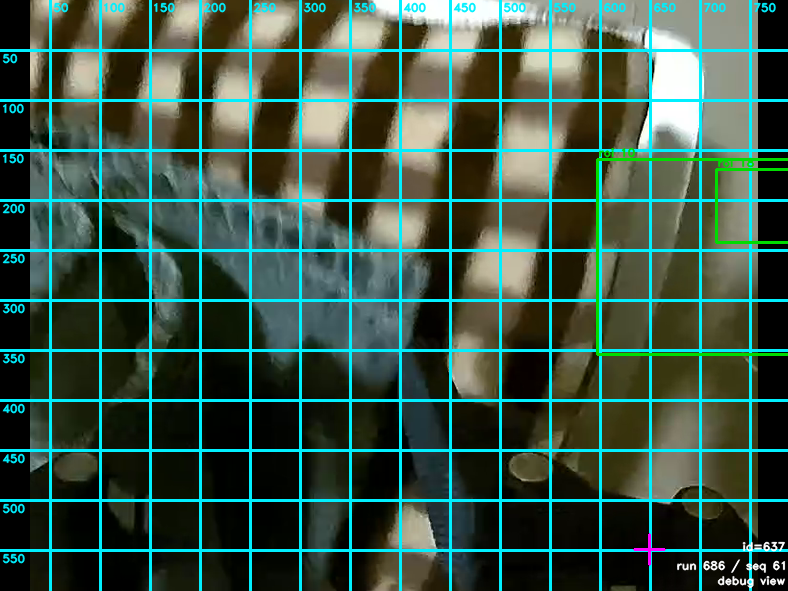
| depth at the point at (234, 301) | 13.0 cm |
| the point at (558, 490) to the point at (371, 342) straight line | 5.5 cm |
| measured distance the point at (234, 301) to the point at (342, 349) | 2.7 cm |
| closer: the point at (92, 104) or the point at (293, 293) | the point at (293, 293) |
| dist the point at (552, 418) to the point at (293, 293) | 6.4 cm |
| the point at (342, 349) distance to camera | 12.4 cm |
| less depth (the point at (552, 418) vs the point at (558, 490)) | the point at (558, 490) |
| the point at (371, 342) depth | 12.2 cm |
